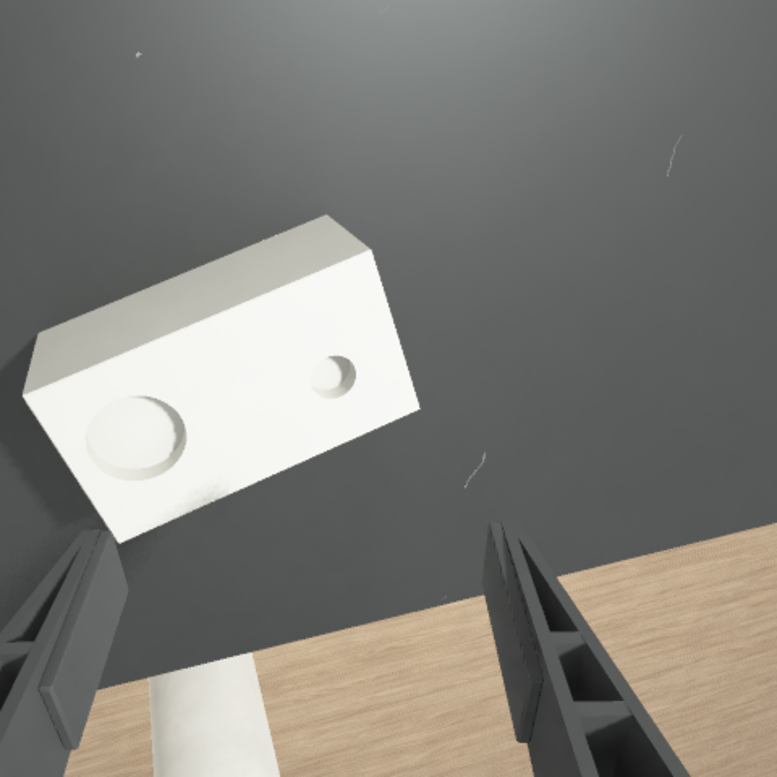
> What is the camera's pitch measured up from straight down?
approximately 33°
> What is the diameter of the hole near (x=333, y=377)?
approximately 15 mm
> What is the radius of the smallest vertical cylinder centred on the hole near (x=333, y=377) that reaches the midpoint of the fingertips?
approximately 29 mm
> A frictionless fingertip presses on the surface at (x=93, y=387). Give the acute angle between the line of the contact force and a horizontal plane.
approximately 90°
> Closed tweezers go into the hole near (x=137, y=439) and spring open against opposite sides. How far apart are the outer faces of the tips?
approximately 28 mm
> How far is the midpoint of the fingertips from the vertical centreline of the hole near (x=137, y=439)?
approximately 34 mm
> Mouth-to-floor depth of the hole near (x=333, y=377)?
approximately 7 mm
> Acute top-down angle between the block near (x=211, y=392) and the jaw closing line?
approximately 17°
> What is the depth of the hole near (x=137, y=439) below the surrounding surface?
approximately 7 mm
